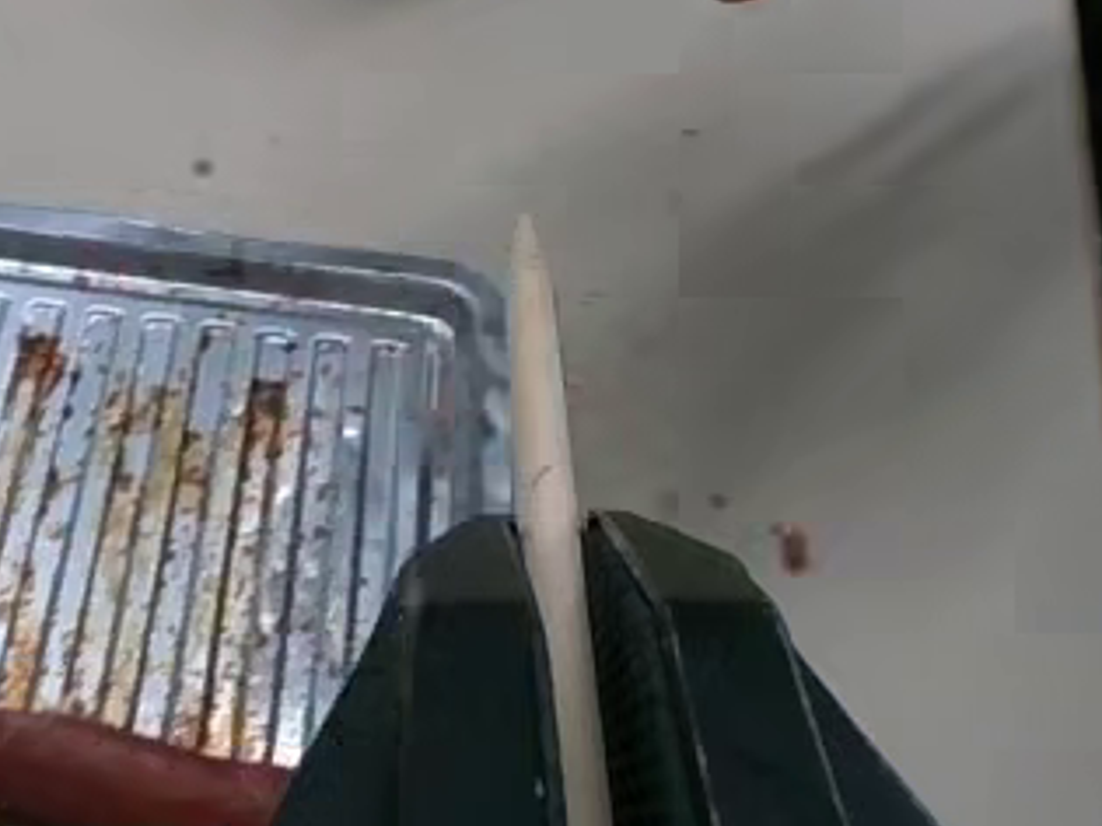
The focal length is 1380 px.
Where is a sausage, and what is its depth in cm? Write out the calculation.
Location: (61, 778)
Edges: (23, 824), (51, 716)
Size in pixels = sqrt((51 - 23)^2 + (824 - 716)^2) = 112 px
True size: about 1.8 cm
Depth = focal length * true size / size in pixels = 1380 * 1.8 / 112 = 22.2 cm
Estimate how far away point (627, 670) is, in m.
0.08
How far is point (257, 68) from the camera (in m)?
0.37
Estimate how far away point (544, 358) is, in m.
0.13
